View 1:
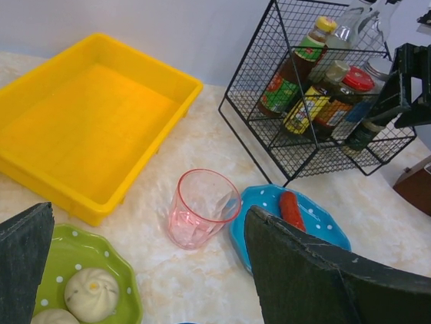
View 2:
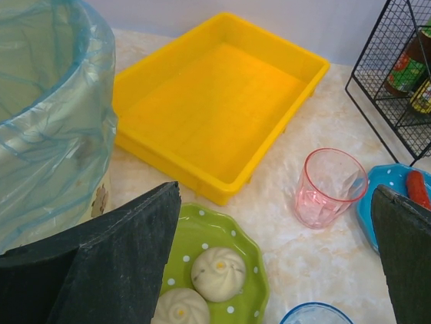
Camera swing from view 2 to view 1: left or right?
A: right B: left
A

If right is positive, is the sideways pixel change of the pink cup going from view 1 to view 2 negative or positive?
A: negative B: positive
B

